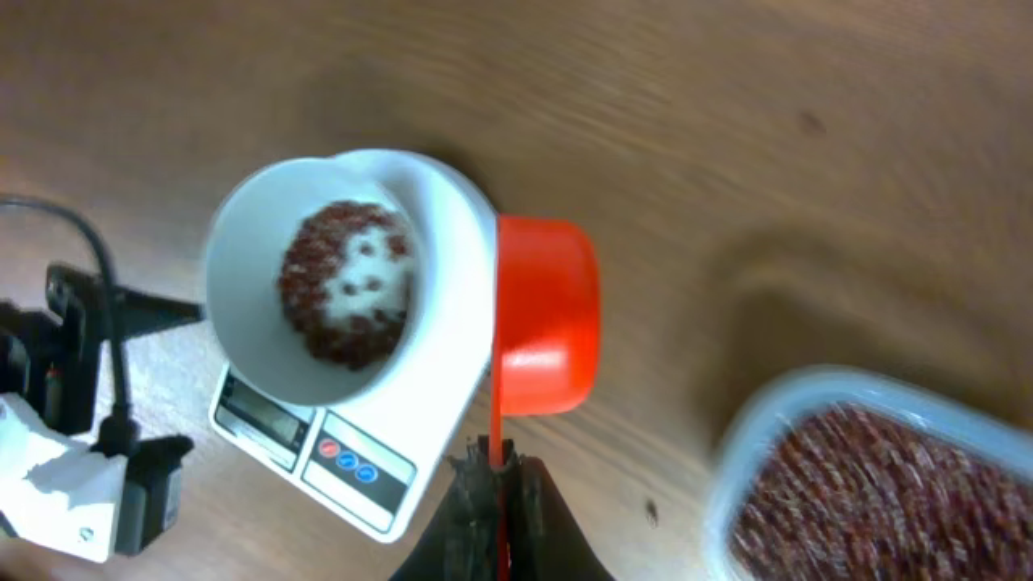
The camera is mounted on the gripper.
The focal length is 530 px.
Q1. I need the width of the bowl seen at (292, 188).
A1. 112 mm, roughly.

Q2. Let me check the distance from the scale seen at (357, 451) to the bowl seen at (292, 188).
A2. Somewhere around 160 mm.

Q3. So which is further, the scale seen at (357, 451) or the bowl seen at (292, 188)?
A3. The scale is farther.

